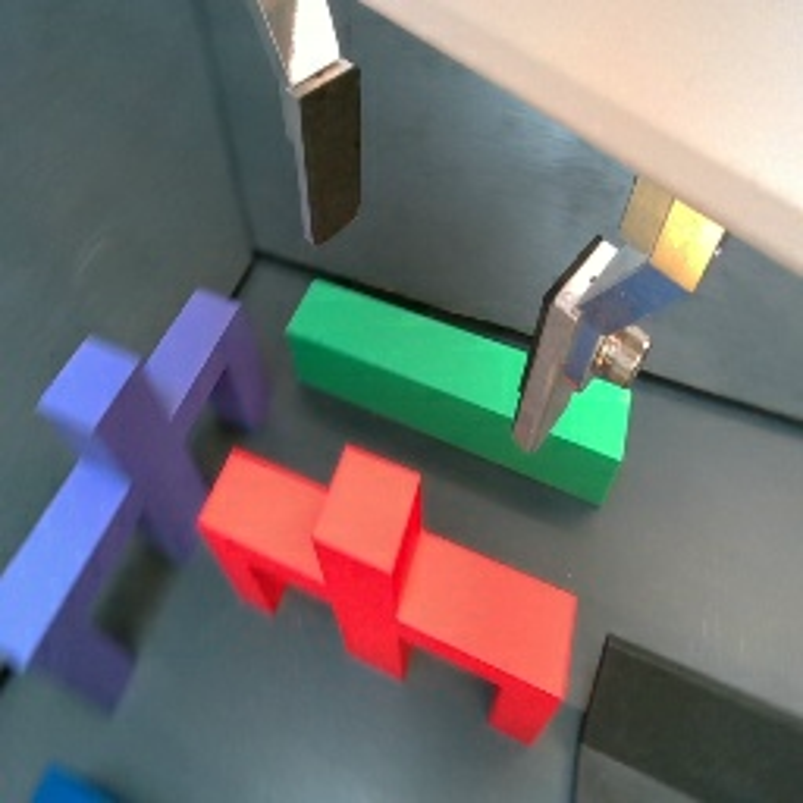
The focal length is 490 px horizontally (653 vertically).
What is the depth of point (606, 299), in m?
0.108
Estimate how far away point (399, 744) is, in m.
0.229
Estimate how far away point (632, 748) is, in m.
0.212
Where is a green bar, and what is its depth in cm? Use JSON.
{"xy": [446, 384], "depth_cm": 27.7}
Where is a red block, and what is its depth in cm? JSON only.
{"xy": [368, 525], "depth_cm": 17.0}
